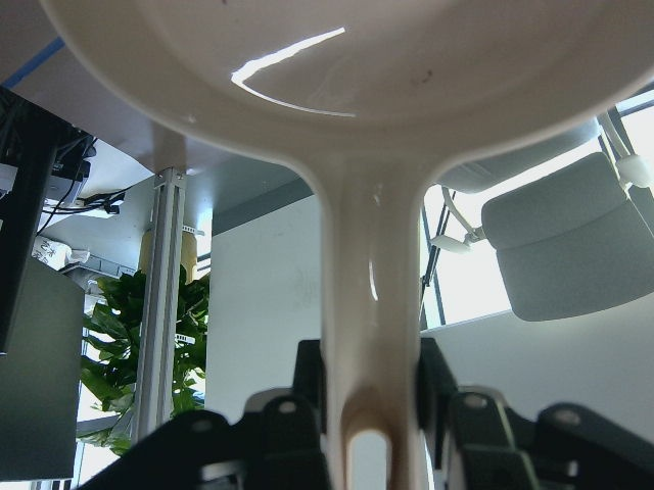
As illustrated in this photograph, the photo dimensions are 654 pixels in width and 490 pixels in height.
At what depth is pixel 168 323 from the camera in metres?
0.600

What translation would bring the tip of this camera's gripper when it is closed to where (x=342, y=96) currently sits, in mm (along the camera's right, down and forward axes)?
(-9, -96, 28)

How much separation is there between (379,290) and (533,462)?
0.063m

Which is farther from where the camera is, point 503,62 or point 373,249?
point 503,62

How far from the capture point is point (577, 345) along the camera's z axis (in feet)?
5.100

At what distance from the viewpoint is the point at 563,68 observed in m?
0.173

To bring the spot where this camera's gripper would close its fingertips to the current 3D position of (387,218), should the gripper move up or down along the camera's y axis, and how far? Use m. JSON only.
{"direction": "up", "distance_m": 0.046}

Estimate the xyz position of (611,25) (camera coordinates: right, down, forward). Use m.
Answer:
(0.095, -0.076, 0.164)

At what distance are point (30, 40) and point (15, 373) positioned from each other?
40.5cm

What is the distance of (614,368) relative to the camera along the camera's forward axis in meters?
1.476

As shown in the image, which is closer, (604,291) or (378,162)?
(378,162)

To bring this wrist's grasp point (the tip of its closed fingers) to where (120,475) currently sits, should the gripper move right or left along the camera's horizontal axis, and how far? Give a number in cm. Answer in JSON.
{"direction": "left", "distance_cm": 5.0}

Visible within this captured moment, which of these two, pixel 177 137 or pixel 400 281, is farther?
pixel 177 137

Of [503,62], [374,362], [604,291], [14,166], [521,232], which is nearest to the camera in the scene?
[374,362]

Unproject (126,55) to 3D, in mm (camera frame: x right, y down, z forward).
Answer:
(-69, -62, 158)

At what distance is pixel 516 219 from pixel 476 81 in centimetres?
138.5

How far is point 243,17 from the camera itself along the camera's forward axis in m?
0.179

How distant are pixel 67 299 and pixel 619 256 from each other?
1.349 metres

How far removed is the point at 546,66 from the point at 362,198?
0.306ft

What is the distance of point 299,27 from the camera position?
0.182 metres

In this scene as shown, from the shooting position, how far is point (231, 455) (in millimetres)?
101

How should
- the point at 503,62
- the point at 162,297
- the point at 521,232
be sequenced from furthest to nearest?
the point at 521,232 > the point at 162,297 > the point at 503,62

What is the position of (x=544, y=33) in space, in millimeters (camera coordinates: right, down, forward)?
(77, -78, 176)

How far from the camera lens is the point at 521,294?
1.485 metres

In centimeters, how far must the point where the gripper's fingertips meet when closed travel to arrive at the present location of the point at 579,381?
161.0

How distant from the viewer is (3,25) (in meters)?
0.435

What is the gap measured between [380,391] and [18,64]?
0.523 metres
